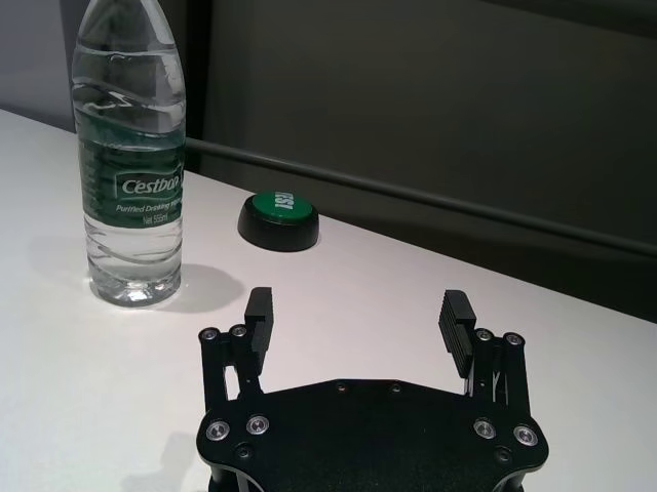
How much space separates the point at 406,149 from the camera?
89.2 centimetres

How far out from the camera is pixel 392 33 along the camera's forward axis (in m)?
0.788

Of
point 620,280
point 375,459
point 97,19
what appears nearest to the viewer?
point 375,459

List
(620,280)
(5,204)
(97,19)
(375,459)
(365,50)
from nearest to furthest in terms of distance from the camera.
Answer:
1. (375,459)
2. (97,19)
3. (5,204)
4. (365,50)
5. (620,280)

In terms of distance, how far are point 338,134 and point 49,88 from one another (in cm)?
53.1

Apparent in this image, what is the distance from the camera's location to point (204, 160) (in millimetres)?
991

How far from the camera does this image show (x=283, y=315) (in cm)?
32.3

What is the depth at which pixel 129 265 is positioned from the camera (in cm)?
26.7

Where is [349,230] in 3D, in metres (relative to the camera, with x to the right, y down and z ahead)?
(0.022, -0.024, 0.479)

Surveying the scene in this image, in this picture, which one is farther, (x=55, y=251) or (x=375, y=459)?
(x=55, y=251)

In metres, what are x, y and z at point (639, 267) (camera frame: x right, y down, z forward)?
(0.685, 0.037, 0.890)

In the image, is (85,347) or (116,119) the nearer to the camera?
(116,119)

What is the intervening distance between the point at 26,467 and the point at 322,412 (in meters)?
0.169

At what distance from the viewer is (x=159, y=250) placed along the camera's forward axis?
0.276 m

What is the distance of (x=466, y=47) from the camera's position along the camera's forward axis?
0.782 m

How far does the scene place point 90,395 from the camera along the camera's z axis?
22.5 cm

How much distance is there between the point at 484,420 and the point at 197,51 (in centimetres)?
97.9

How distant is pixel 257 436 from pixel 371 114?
0.844 meters

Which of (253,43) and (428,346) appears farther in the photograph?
(253,43)

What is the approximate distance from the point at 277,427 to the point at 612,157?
37.97 inches

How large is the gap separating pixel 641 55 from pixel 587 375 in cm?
71.9

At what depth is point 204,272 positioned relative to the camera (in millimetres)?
350

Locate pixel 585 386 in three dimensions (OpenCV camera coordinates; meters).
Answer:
(0.206, 0.111, 0.324)
